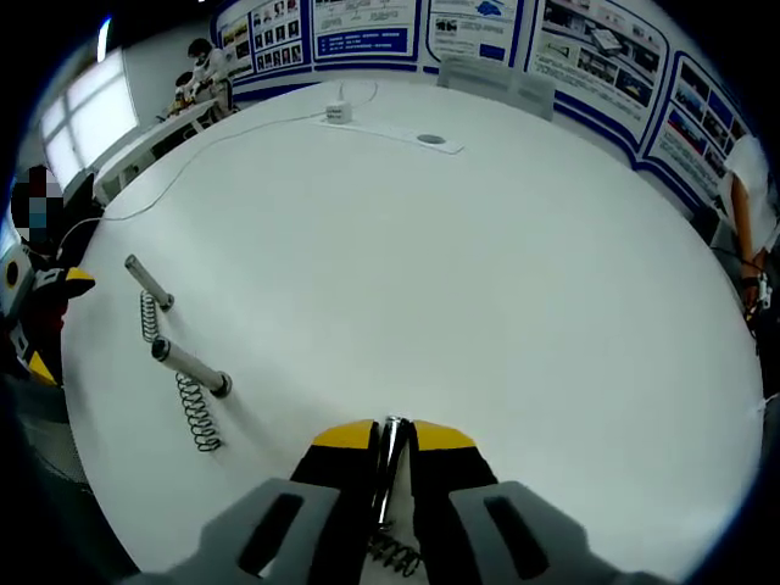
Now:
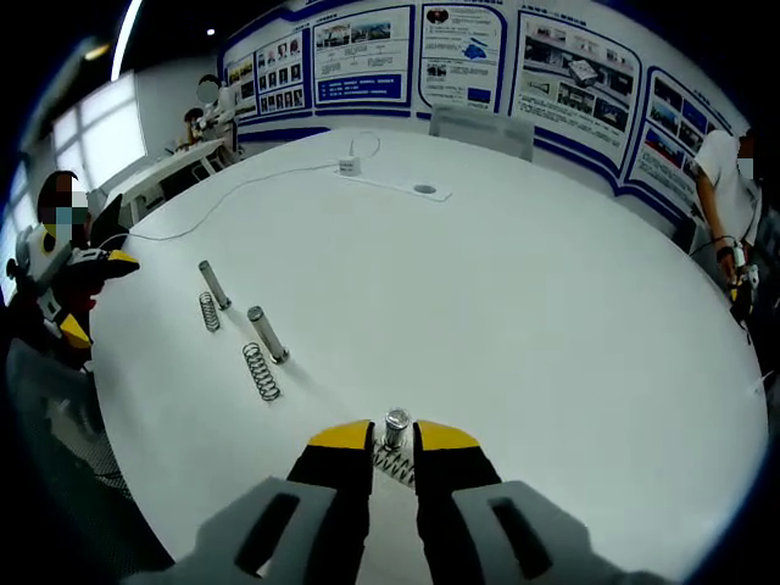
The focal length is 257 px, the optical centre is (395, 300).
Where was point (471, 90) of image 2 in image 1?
[483, 47]
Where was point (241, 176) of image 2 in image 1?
[218, 133]
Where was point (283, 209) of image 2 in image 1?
[252, 167]
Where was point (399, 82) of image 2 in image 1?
[405, 36]
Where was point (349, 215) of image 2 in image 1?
[330, 170]
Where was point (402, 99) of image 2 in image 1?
[408, 53]
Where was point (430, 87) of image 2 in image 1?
[439, 41]
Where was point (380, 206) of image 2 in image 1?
[372, 158]
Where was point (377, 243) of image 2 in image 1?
[362, 207]
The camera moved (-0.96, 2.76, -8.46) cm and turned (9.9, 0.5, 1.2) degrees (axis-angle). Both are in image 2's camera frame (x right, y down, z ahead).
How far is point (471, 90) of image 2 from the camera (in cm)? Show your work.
In image 1: (483, 47)
Lens distortion: too large to triangulate
Estimated depth ≈ 142.0 cm
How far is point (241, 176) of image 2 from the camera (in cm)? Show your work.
In image 1: (218, 133)
Lens distortion: too large to triangulate
Estimated depth ≈ 54.5 cm
